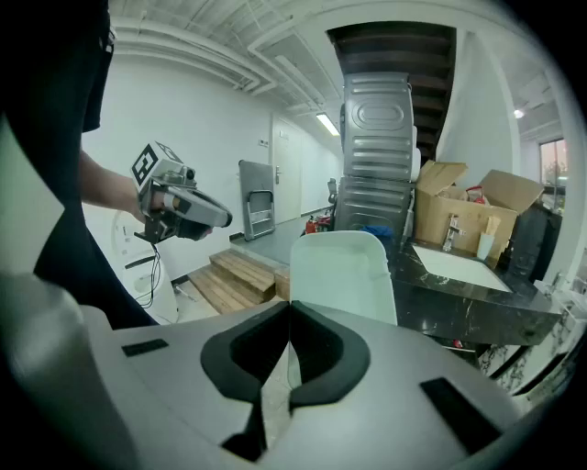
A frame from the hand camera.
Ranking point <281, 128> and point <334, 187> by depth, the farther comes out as point <334, 187>.
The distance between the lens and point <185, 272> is 1.45m.
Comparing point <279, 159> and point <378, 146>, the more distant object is point <279, 159>.
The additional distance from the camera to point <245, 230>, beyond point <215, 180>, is 0.31m.
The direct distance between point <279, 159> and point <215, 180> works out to 1.42m.
